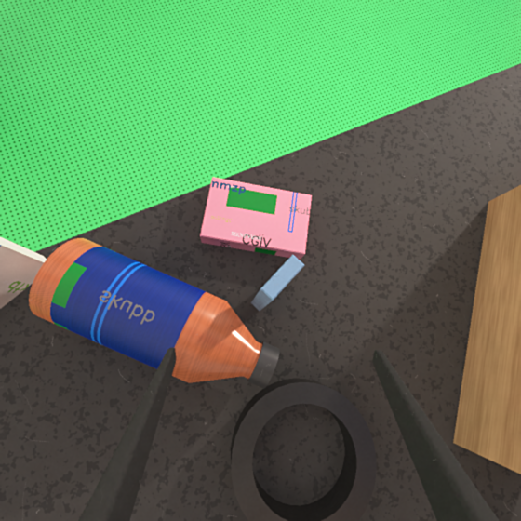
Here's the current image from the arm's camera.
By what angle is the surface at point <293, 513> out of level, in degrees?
90 deg
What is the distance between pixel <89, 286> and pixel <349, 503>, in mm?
231 millimetres
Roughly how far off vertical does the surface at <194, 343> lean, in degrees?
82 deg
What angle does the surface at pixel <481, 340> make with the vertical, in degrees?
0 deg
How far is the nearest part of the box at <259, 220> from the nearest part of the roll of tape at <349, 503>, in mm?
102 millimetres
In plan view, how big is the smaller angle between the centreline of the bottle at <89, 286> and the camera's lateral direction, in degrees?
23 deg
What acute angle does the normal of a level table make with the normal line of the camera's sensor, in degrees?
15 deg
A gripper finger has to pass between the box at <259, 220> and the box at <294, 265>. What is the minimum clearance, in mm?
20 millimetres
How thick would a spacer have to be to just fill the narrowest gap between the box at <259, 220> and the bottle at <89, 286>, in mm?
43 millimetres
